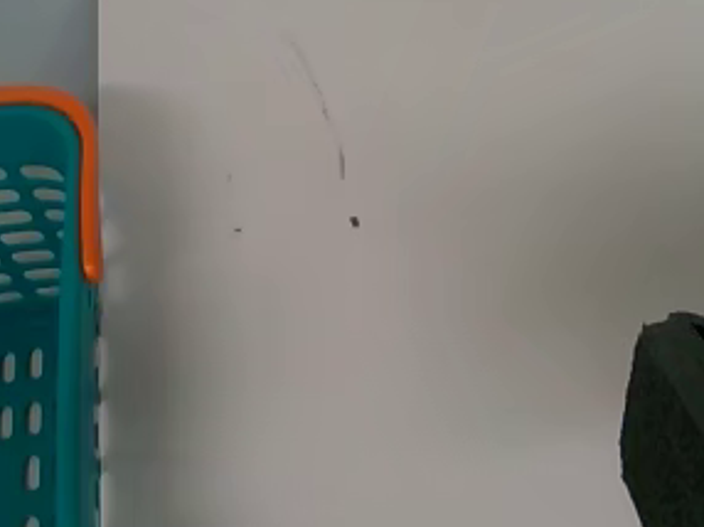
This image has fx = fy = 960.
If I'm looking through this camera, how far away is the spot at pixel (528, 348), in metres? 0.434 metres
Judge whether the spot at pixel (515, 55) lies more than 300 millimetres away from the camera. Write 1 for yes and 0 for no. 1
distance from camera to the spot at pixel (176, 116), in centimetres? 51.4 centimetres
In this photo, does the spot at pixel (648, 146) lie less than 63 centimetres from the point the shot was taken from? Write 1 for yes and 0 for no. 1
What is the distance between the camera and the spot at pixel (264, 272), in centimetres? 46.4 centimetres
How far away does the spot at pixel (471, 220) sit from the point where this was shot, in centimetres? 46.8 centimetres
